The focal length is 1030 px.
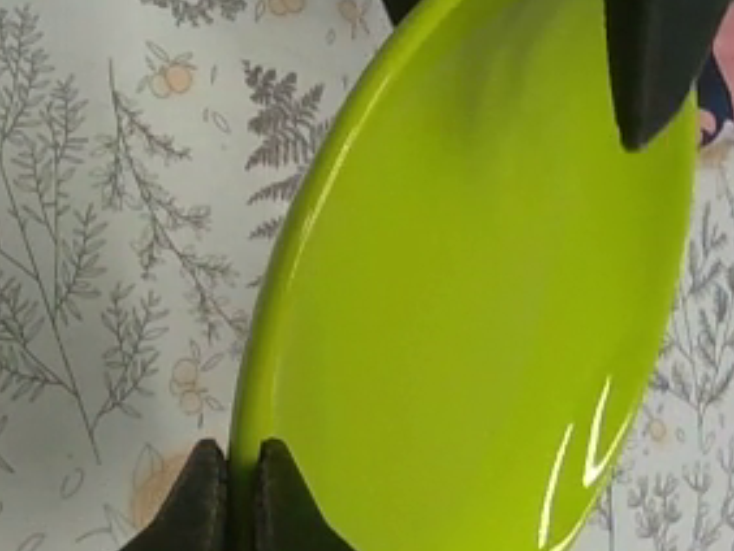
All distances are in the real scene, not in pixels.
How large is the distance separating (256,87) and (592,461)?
20.5cm

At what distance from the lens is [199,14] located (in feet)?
1.222

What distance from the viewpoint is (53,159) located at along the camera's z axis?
33.7 centimetres

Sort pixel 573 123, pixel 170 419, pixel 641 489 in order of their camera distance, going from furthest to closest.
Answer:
pixel 641 489 > pixel 170 419 > pixel 573 123

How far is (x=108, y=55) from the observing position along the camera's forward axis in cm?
35.2

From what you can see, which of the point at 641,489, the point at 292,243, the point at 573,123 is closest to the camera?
the point at 292,243

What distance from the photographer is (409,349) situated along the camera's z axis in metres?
0.179

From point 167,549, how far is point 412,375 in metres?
0.090

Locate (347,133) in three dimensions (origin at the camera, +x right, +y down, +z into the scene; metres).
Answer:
(-0.003, -0.019, 0.137)

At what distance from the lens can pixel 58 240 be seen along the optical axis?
1.096 ft

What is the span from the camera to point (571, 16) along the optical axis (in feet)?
0.582

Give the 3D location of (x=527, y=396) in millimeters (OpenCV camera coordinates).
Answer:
(33, 25, 215)

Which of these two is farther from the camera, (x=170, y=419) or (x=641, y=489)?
(x=641, y=489)

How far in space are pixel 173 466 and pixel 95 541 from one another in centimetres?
3.6

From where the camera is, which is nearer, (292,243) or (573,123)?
(292,243)

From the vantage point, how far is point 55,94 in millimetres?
341

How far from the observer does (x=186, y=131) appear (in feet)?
1.192

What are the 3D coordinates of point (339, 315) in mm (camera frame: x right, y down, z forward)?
(-4, 6, 157)

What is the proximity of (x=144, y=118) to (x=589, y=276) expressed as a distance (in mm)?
195

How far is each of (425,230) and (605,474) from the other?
0.324ft

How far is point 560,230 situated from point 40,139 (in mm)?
201

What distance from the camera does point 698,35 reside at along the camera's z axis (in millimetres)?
155
